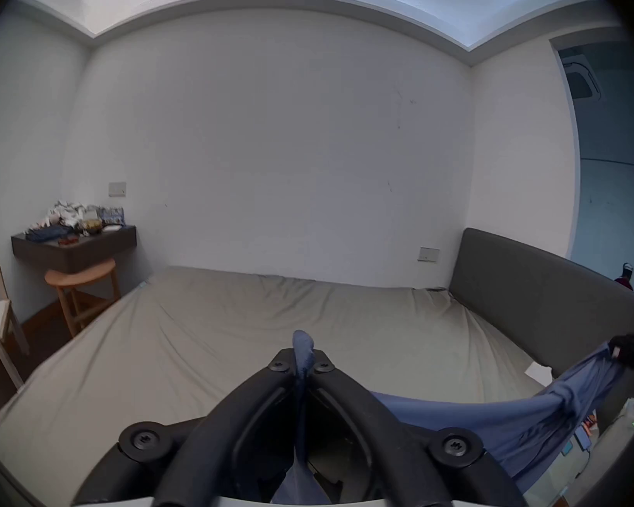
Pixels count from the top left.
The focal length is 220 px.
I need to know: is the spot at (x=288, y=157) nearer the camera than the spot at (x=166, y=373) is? No
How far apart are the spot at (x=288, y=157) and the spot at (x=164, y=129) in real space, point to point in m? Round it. Approx. 0.82 meters
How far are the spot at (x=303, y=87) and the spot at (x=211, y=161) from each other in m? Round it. Approx. 0.69 meters
